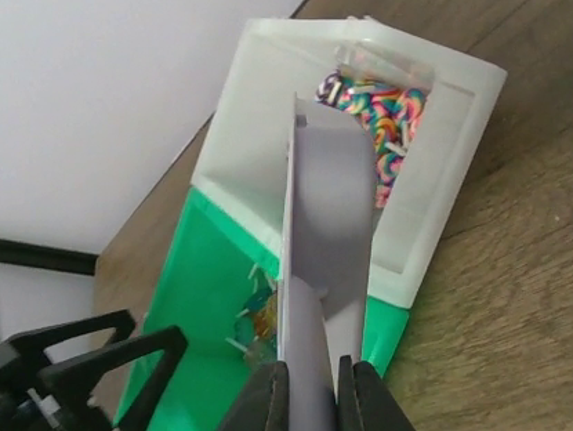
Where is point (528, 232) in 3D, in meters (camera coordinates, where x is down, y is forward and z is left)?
(0.008, 0.243, -0.111)

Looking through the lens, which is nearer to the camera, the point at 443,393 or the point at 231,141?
the point at 443,393

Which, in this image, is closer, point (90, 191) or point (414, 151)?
point (414, 151)

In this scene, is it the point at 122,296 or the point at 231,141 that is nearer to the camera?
the point at 231,141

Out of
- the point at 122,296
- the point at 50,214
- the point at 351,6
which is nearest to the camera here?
the point at 351,6

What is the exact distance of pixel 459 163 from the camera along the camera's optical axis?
24.8 centimetres

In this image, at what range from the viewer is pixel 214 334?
1.343 feet

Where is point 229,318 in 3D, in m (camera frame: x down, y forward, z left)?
(0.078, 0.415, 0.043)

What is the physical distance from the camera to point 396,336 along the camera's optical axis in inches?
10.38

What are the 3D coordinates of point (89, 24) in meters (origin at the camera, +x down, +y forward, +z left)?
(-0.181, 0.507, 0.186)

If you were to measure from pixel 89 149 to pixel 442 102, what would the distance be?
52.6 centimetres

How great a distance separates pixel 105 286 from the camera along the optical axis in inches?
30.92

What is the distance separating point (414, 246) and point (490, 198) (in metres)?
0.048

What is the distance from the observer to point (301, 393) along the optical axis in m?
0.084

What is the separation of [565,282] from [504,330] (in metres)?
0.036

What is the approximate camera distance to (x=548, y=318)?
0.745 ft

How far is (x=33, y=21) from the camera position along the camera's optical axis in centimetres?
49.8

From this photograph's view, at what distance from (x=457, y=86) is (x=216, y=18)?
334mm

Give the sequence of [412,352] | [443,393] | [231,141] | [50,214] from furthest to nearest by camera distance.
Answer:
1. [50,214]
2. [231,141]
3. [412,352]
4. [443,393]

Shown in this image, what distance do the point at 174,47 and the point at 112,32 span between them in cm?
6.0

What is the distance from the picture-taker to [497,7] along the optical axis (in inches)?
11.22

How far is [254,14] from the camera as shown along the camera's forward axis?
1.694ft

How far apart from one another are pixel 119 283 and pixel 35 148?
0.679 ft
